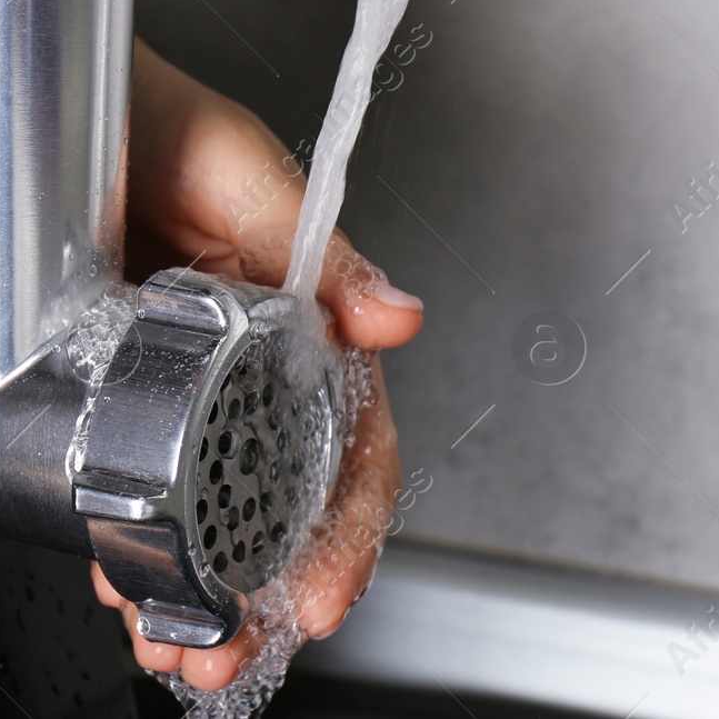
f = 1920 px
Prompt: What distance is the stainless steel grinder neck near column 48, row 266 from the camera at?
Response: 14.7 inches

Prompt: Checking: how far is the grinder locking ring near column 205, row 455 from my camera right now?
Response: 14.0 inches

Prompt: What's the overall length of the grinder locking ring near column 205, row 455?
Response: 2.7 inches

Prompt: Taking depth into account, what's the distance between the grinder locking ring near column 205, row 455 and the stainless steel grinder neck near column 48, row 266?
Response: 1.9 inches

